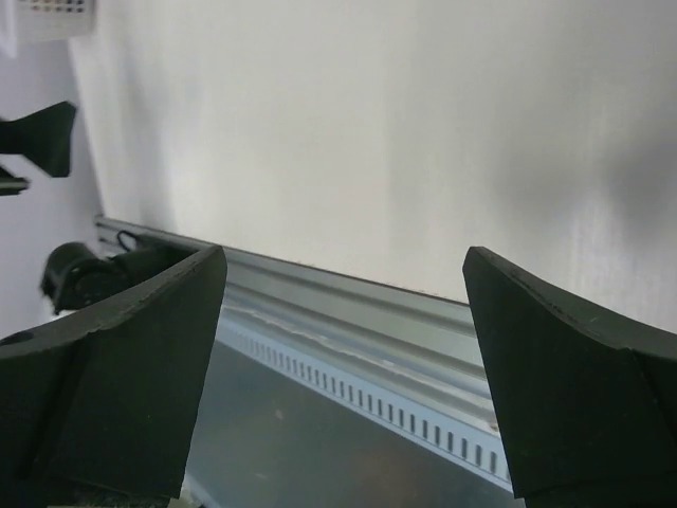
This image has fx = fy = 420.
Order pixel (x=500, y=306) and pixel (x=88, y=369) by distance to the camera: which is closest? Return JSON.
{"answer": "pixel (x=88, y=369)"}

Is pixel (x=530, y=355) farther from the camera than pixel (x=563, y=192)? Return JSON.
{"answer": false}

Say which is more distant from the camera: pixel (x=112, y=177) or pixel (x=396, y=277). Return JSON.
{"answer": "pixel (x=112, y=177)"}

